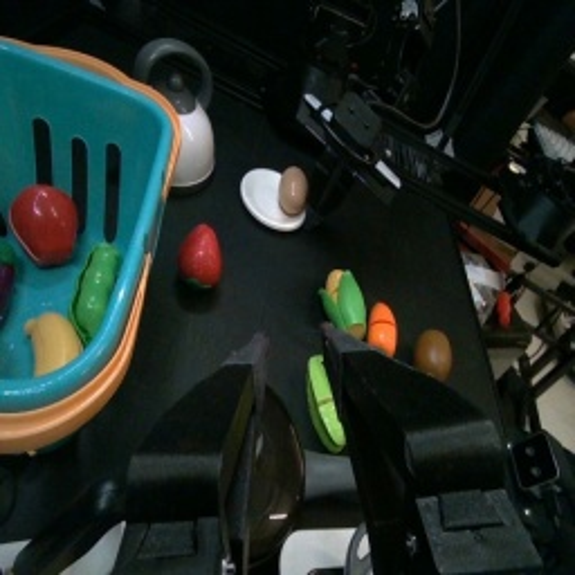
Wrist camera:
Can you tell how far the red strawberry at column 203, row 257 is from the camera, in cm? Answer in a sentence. The depth of the red strawberry at column 203, row 257 is 39 centimetres.
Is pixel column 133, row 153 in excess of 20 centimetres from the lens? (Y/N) Y
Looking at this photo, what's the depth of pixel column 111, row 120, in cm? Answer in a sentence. Pixel column 111, row 120 sits 32 centimetres from the camera.
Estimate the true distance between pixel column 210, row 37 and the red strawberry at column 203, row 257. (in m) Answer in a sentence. The distance of pixel column 210, row 37 from the red strawberry at column 203, row 257 is about 0.51 metres.
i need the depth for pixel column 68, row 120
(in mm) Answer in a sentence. Along the camera's viewing axis, pixel column 68, row 120 is 325 millimetres out.
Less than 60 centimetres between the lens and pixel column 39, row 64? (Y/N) Y
